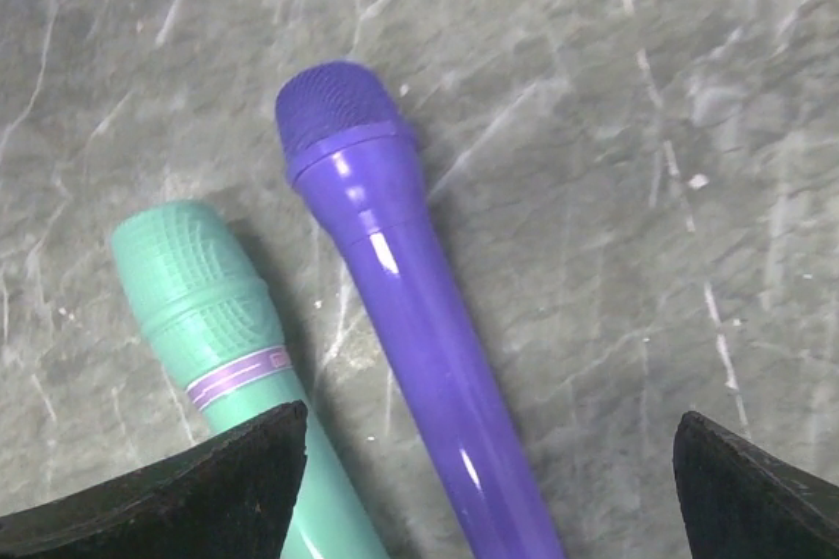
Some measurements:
For the fingertips to be even with the purple mic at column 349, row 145, the arm must advance 106 millimeters.
Relative to the jaws, the side-to-side position of the purple mic is 51 millimeters left.
